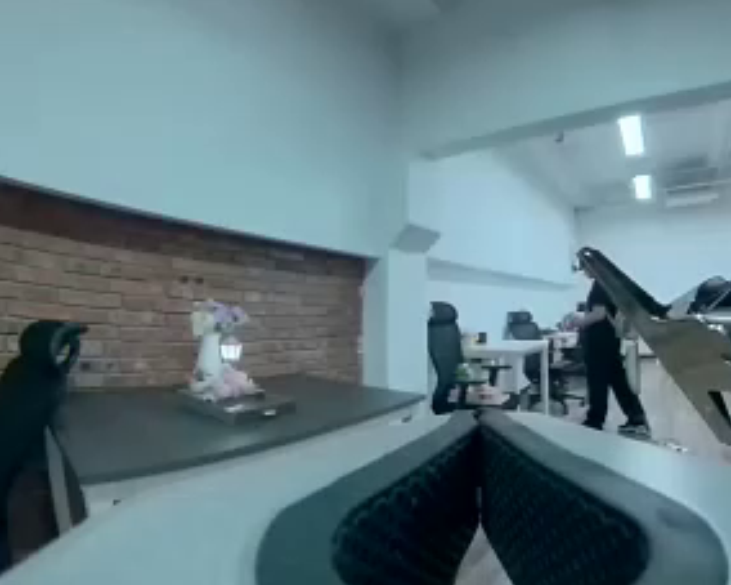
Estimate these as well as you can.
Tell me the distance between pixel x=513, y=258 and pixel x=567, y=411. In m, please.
1.69
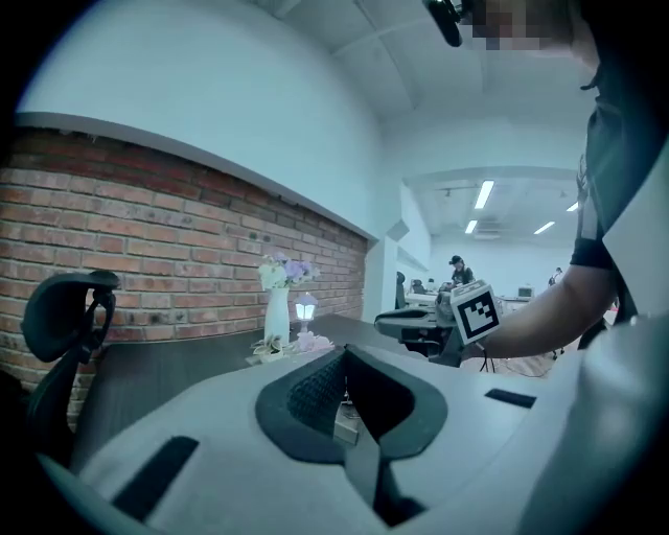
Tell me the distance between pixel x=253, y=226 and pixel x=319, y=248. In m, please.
0.46
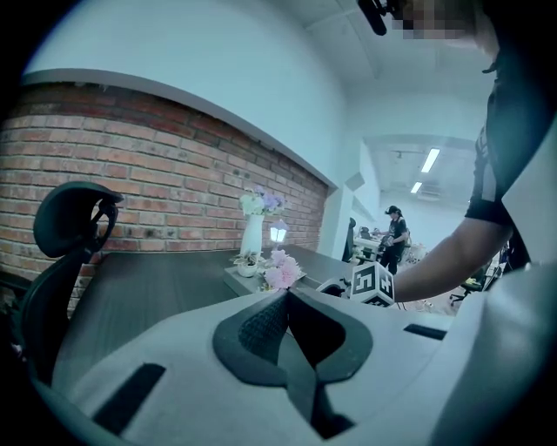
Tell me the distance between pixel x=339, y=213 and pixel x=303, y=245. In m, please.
0.55
